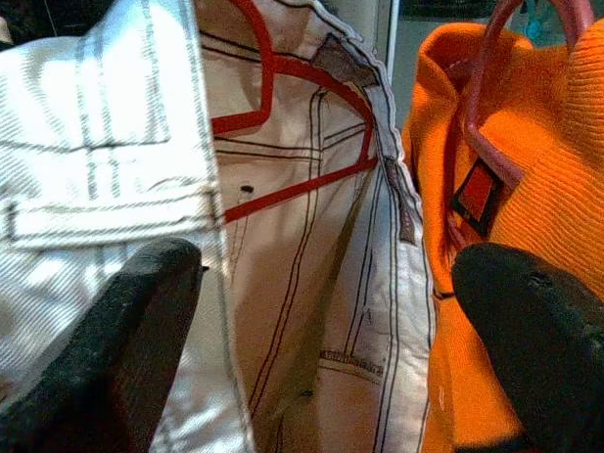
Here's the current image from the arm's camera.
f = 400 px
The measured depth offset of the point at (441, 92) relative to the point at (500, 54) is 1.0 inches.
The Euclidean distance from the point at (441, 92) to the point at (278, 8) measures 3.4 inches.
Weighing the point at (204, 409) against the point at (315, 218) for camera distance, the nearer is the point at (204, 409).
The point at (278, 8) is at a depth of 6.5 inches.
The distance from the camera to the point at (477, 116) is 6.7 inches.
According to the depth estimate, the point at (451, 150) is 7.4 inches from the camera.
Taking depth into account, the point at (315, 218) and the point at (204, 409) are 5.4 inches apart.
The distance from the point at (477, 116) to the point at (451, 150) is 0.9 inches.
